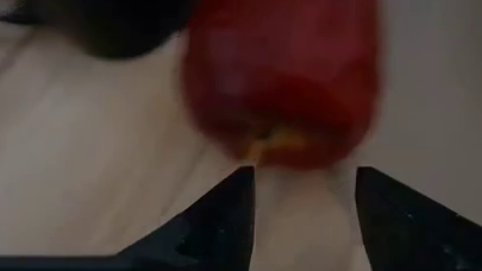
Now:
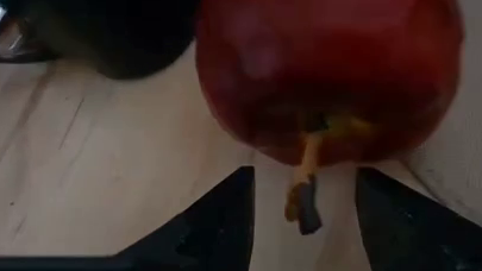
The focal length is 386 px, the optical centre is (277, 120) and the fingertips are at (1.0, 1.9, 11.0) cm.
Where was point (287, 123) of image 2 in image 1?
[240, 127]
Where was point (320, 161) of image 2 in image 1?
[263, 162]
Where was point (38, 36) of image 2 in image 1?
[33, 5]
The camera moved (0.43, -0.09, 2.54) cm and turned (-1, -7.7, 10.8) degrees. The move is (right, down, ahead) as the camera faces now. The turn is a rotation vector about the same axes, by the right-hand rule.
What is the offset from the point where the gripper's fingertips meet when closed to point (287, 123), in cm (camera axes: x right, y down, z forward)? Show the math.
Match in image 1: (240, 127)
Lens distortion: small
Corrected for the turn = (240, 127) rotated by (1, 7.7, -10.8) degrees = (293, 122)
Parallax in x = 293 - 287 = 6 px, too small to triangulate
Estimated depth ≈ 9.1 cm
Right of the camera = (x - centre x) * depth / focal length = (287 - 277) * 9.1 / 386 = 0.2 cm
Down from the camera = (y - centre y) * depth / focal length = (123 - 120) * 9.1 / 386 = 0.1 cm
Offset = (right, down, depth) - fingertips = (0.2, 0.1, 9.1) - (1.0, 1.9, 11.0) = (-0.8, -1.8, -1.9) cm
Between the fingers? no
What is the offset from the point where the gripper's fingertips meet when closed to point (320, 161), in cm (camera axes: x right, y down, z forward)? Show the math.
Match in image 1: (263, 162)
Lens distortion: small
Corrected for the turn = (263, 162) rotated by (1, 7.7, -10.8) degrees = (322, 152)
Parallax in y = 152 - 161 = -9 px, too small to triangulate
Estimated depth ≈ 9.9 cm
Right of the camera = (x - centre x) * depth / focal length = (320 - 277) * 9.9 / 386 = 1.1 cm
Down from the camera = (y - centre y) * depth / focal length = (161 - 120) * 9.9 / 386 = 1.1 cm
Offset = (right, down, depth) - fingertips = (1.1, 1.1, 9.9) - (1.0, 1.9, 11.0) = (0.1, -0.8, -1.1) cm
Between the fingers? maybe
